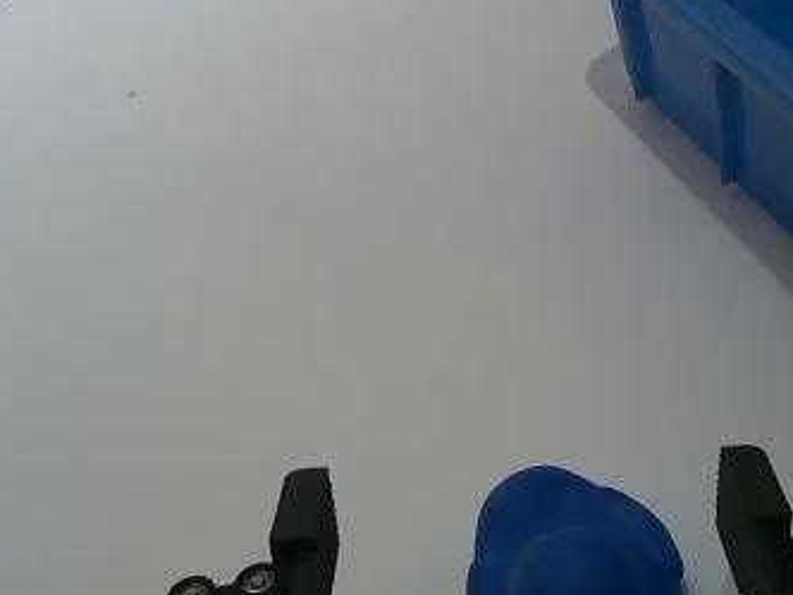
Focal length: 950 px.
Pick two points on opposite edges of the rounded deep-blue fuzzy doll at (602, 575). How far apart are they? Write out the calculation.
Physical size ~ 4.3 cm
Opposite edges: (469, 573), (682, 577)
Size in the image = sqrt((682 - 469)**2 + (577 - 573)**2) = 213 px
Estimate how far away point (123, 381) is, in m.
0.289
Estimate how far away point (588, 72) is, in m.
0.327
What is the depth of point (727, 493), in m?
0.174
